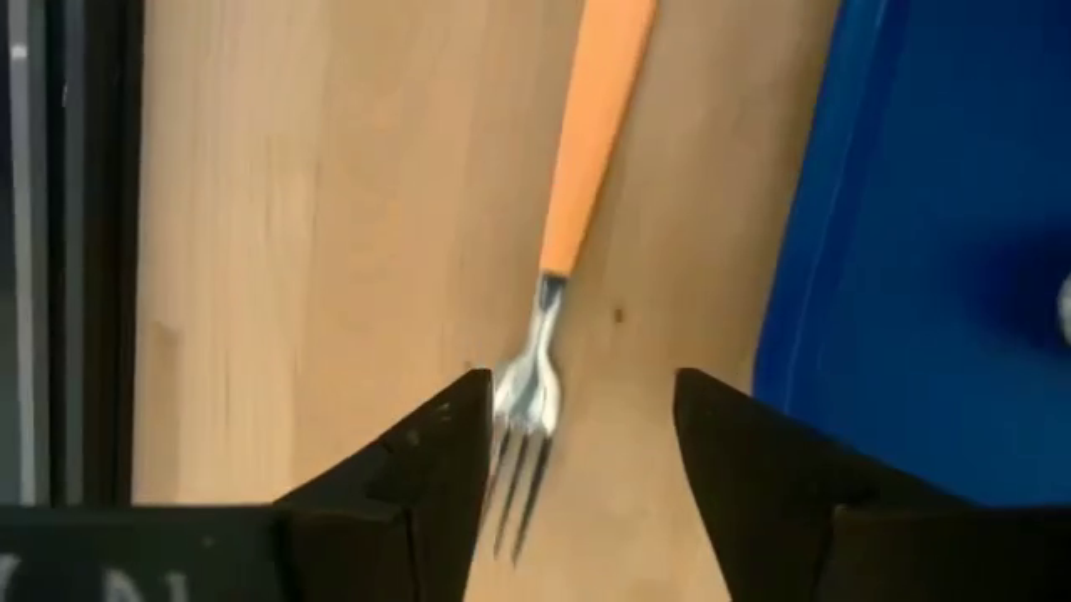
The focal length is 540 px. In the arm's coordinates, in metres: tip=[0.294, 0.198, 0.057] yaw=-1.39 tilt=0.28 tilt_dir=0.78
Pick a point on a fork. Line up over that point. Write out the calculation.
Fork: pixel (578, 184)
Going straight down, the gripper lands at: (604, 345)
Offset right in the image ≈ -0.008 m
Offset up in the image ≈ 0.049 m
Image right, in the arm's axes = (cos(yaw), sin(yaw)) = (cos(-1.39), sin(-1.39)) = (0.180, -0.984)
Image up, in the arm's axes = (-sin(yaw), cos(yaw)) = (0.984, 0.180)
Move = offset right · image right + offset up · image up = -0.008 · (0.180, -0.984) + 0.049 · (0.984, 0.180) = (0.047, 0.017) m
Target = tip + move = (0.294, 0.198) + (0.047, 0.017) = (0.341, 0.215) m
Length of the move = √(0.047² + 0.017²) = 0.050 m
Already lined up (within 0.02 m)? 0.050 ≥ 0.02, so no
